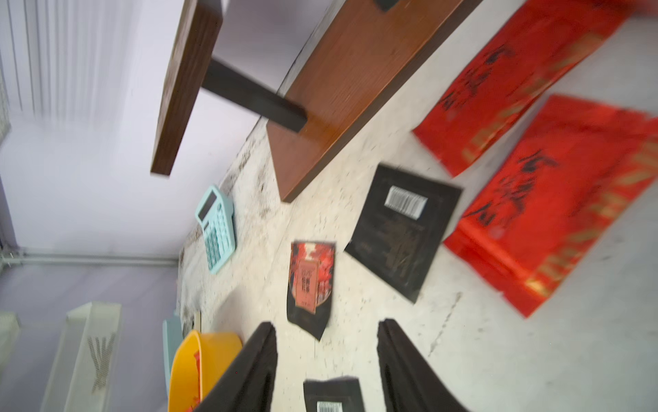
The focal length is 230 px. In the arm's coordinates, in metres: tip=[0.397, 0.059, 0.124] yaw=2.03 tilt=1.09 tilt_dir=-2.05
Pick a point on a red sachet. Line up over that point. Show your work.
Red sachet: pixel (581, 165)
Where the gripper would land: (440, 314)
Error right in the picture ≈ 0.087 m
Error up in the picture ≈ 0.072 m
Picture right, in the arm's axes = (cos(yaw), sin(yaw)) = (cos(2.03), sin(2.03)) = (-0.443, 0.896)
Picture up, in the arm's axes = (-sin(yaw), cos(yaw)) = (-0.896, -0.443)
Move = error right · picture right + error up · picture up = 0.087 · (-0.443, 0.896) + 0.072 · (-0.896, -0.443) = (-0.103, 0.046) m
New position = tip + move = (0.397, 0.059) + (-0.103, 0.046) = (0.294, 0.105) m
Distance to move = √((-0.103)² + 0.046²) = 0.113 m
Lined up before the move (within 0.02 m)? 0.113 ≥ 0.02, so no
